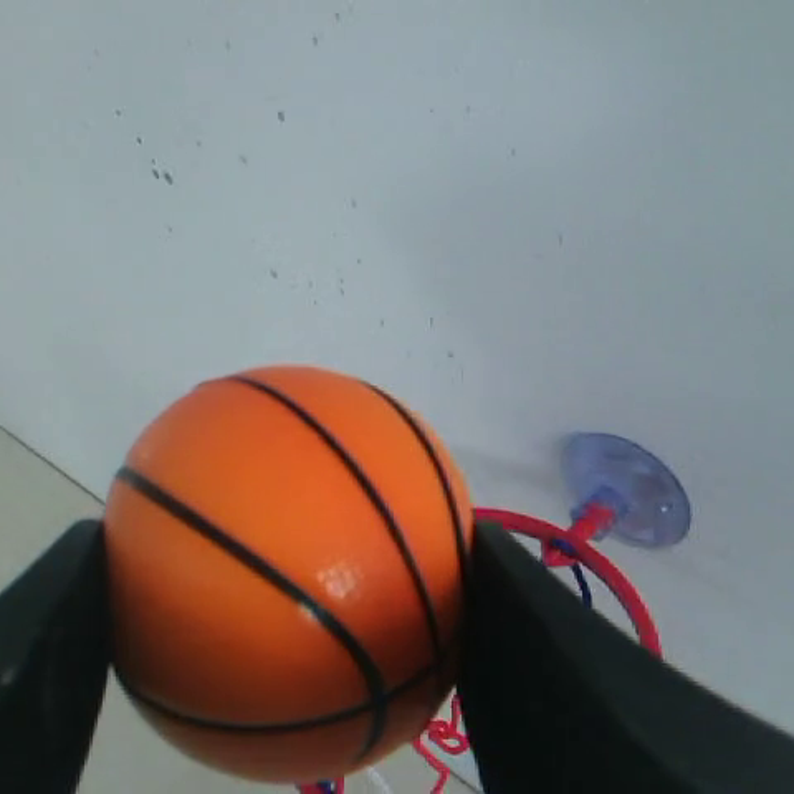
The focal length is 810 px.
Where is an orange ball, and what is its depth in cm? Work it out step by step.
Pixel: (282, 569)
Endpoints: (111, 588), (464, 560)
Size in the image = √((464 − 111)² + (588 − 560)²) = 354 px
Real size ≈ 4.6 cm
Distance from the camera = focal length × real size ÷ size in the image = 810 × 4.6 ÷ 354 = 10.5 cm
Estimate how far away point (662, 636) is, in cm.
27.4
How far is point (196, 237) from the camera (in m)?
0.380
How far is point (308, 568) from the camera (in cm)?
9.7
